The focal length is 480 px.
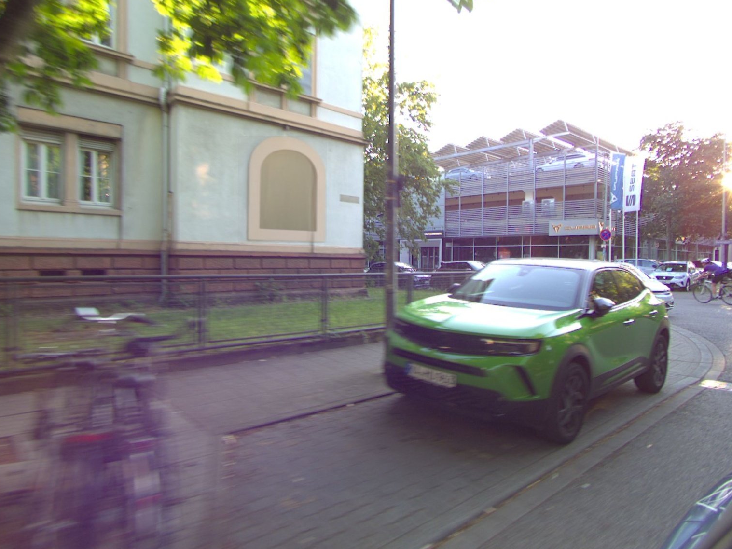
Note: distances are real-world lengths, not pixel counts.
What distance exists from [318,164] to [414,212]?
11.4m

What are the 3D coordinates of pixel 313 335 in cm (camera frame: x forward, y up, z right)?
(699, -86, -78)

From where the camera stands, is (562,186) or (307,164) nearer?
(307,164)

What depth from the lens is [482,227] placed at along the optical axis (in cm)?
3873

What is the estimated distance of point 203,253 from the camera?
11.2 m

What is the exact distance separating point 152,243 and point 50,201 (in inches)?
88.2

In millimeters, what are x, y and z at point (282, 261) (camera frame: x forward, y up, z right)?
(12899, 333, -2294)

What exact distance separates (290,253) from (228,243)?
185 cm

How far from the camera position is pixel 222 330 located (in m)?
7.13

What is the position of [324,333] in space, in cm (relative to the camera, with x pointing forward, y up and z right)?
(710, -83, -63)

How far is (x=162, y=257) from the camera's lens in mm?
10936

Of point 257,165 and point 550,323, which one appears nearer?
point 550,323

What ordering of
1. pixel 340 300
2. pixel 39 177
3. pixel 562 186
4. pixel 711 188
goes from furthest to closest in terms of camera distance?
pixel 562 186 > pixel 711 188 > pixel 340 300 > pixel 39 177

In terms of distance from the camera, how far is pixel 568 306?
4667mm

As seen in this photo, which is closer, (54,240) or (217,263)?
(54,240)

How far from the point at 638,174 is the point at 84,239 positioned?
91.8 feet

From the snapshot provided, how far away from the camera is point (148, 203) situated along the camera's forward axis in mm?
10964

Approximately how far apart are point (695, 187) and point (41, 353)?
32.5m

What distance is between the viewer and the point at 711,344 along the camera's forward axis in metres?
9.17

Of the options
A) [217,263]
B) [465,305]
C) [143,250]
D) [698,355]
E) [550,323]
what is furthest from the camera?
[217,263]

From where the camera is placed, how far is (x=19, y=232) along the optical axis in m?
9.17

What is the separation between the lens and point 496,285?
6.31 metres

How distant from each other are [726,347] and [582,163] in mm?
27119
